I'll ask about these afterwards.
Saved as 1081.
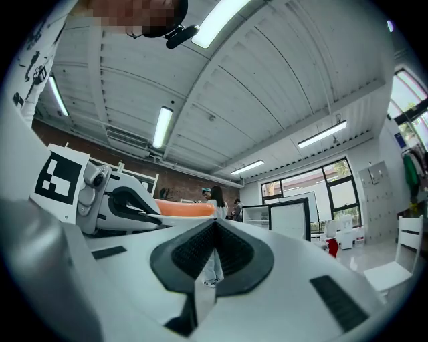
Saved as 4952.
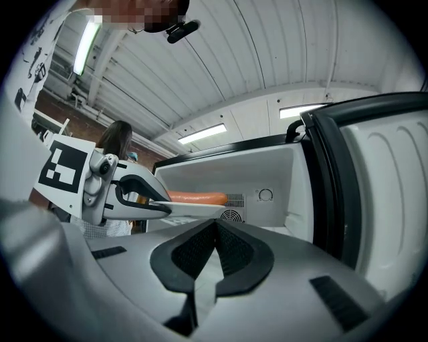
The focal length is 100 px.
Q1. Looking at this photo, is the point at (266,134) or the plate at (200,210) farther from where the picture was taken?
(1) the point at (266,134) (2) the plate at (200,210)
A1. (1)

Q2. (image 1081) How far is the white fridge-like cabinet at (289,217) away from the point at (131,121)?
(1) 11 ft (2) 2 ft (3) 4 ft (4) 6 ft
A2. (1)

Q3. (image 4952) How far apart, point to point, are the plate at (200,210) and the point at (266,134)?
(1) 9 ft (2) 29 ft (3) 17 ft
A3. (1)

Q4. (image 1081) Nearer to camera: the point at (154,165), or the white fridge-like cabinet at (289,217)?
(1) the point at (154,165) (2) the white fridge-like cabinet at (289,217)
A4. (2)

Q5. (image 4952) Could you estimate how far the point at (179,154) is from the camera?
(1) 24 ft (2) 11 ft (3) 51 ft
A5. (2)

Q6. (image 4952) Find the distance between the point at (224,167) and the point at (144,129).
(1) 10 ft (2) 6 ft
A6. (1)

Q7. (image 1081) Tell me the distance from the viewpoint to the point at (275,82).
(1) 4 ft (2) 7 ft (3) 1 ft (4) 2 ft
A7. (1)

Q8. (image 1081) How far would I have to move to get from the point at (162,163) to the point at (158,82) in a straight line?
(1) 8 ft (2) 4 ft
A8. (1)

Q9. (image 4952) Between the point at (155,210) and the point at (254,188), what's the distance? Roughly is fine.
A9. 1 ft

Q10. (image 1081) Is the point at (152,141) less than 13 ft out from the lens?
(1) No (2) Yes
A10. (2)

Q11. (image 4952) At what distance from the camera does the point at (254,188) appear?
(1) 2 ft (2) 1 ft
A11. (2)

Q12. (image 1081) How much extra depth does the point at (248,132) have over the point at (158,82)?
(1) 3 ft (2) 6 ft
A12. (1)

